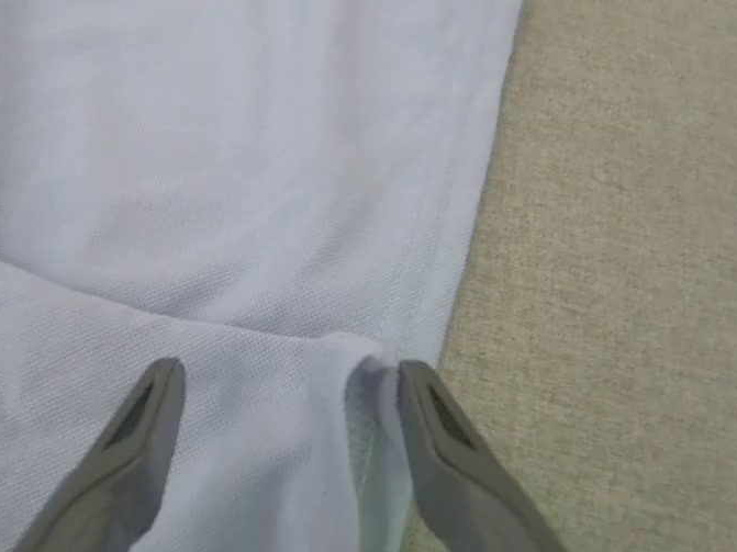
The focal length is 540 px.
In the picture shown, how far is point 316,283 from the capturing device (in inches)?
5.53

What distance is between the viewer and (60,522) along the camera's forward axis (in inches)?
2.49

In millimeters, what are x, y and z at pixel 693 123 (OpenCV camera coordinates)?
(108, -50, 204)

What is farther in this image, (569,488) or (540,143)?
(540,143)

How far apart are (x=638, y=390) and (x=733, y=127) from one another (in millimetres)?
113

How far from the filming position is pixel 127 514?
0.238 ft

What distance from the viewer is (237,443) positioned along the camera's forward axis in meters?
0.116

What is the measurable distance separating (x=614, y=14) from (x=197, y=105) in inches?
6.59

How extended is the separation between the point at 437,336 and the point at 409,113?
0.252 ft

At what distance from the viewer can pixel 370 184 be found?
0.161 meters

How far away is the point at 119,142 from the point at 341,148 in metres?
0.065

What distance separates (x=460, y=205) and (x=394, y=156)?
2.5 centimetres

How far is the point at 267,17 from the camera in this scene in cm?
19.5

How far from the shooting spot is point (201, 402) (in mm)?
120

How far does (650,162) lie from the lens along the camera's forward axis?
0.189m

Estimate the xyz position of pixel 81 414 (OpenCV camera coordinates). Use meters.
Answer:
(-0.066, 0.031, 0.115)

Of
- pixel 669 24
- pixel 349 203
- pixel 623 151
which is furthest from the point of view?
pixel 669 24

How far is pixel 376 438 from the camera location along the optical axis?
122mm

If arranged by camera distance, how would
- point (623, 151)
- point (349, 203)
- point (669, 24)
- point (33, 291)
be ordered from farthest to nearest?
point (669, 24)
point (623, 151)
point (349, 203)
point (33, 291)

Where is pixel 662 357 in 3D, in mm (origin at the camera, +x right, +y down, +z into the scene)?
(76, 22, 151)

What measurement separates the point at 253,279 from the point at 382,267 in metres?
0.034

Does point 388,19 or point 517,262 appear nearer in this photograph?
point 517,262
